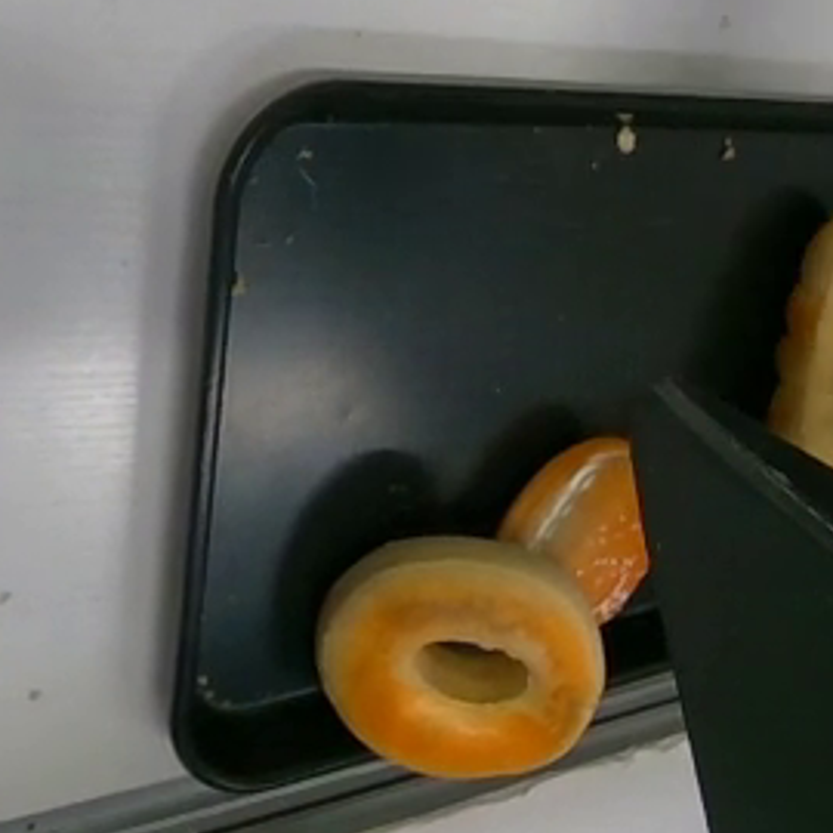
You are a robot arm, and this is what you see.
What's the depth of the tray in this frame? (in m) Answer: 0.417
How much distance lies between the doughnut near column 455, row 646 and the tray near column 461, row 276, point to point? (in m) Answer: 0.126
width check, the doughnut near column 455, row 646 vs 0.05 m: is it wider Answer: Yes.
